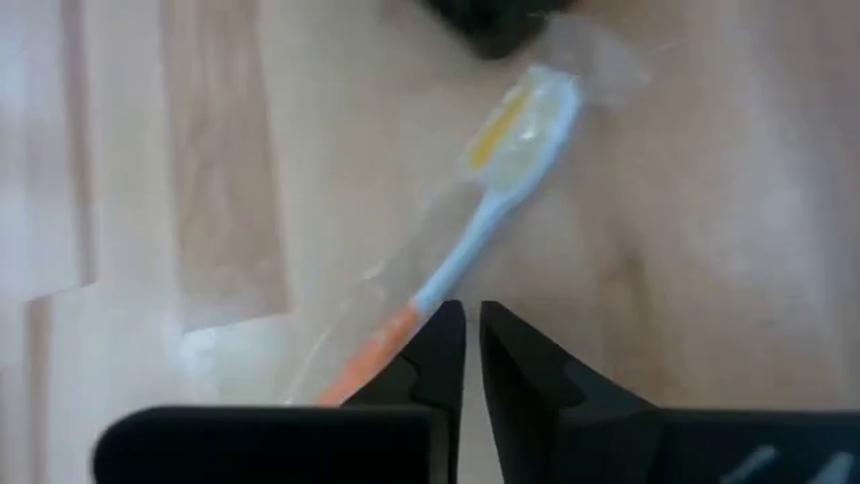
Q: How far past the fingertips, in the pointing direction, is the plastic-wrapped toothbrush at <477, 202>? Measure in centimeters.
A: About 1.5 cm
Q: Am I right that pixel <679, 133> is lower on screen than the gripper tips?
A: No
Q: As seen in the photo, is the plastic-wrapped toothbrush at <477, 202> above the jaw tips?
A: Yes
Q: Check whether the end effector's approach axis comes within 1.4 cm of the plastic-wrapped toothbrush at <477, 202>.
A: No
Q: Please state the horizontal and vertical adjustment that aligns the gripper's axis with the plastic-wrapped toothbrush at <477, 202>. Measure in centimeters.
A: Right: 0.2 cm, then up: 2.5 cm
